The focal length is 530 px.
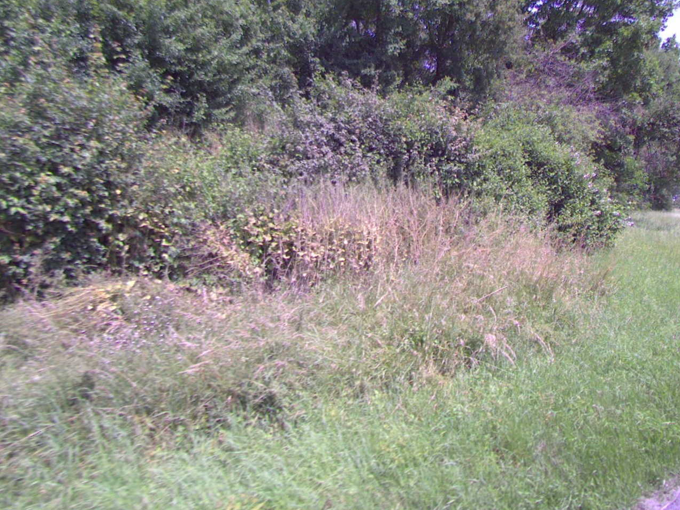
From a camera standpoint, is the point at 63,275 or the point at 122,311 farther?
the point at 63,275

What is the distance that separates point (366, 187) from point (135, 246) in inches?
133

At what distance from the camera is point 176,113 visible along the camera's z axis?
1118cm

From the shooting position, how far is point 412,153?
8.23 m

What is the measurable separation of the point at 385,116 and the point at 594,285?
4427 mm

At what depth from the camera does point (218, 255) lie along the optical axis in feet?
19.3

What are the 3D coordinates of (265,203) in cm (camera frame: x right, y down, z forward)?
(-96, -64, 695)

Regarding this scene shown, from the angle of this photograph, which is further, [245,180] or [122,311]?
[245,180]

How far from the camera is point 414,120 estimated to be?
333 inches

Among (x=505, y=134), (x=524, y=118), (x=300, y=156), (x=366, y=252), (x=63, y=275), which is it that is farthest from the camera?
(x=524, y=118)

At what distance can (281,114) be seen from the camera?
783cm

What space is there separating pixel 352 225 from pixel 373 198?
0.97 metres

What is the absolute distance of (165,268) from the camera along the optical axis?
20.8 ft

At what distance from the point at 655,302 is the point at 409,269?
16.1 feet

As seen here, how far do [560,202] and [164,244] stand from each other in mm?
9063

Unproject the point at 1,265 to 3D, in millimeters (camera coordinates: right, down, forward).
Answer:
(-3216, 86, 5268)

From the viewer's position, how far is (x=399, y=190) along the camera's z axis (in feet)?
26.3

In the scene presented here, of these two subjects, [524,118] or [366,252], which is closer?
[366,252]

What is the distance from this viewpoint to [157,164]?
6.11 metres

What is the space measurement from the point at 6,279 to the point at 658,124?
30513mm

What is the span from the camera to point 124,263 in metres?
5.95

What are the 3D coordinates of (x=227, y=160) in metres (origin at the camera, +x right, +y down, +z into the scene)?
(-1.66, -1.35, 7.93)

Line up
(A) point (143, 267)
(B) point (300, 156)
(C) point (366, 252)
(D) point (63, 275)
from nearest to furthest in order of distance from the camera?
(D) point (63, 275) < (A) point (143, 267) < (C) point (366, 252) < (B) point (300, 156)
